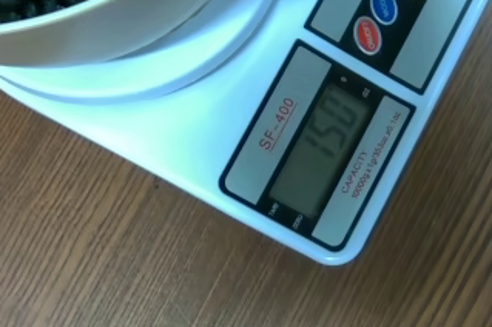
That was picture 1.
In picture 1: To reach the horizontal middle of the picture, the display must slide left.
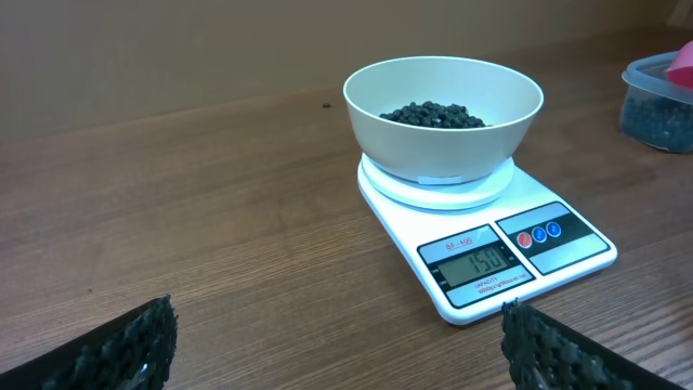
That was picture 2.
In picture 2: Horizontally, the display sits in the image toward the right.
